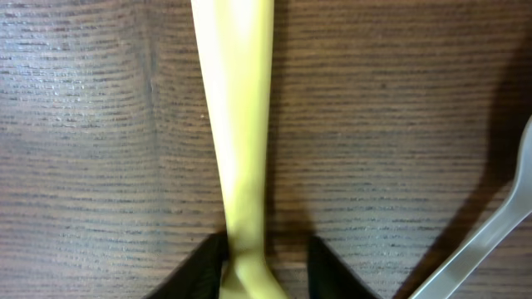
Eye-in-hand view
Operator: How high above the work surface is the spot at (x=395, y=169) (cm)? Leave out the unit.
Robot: 0.0
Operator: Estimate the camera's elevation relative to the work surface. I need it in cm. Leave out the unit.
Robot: 8.6
